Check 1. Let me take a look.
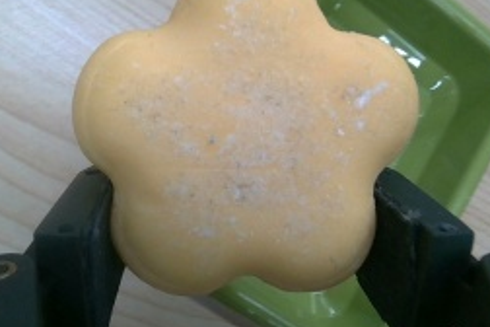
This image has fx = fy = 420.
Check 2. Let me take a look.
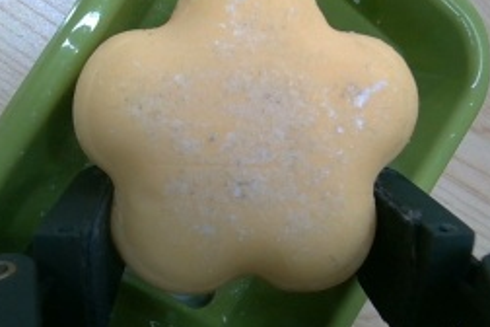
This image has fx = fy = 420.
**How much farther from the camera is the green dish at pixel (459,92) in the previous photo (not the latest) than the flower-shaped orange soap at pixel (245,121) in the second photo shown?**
7.9 cm.

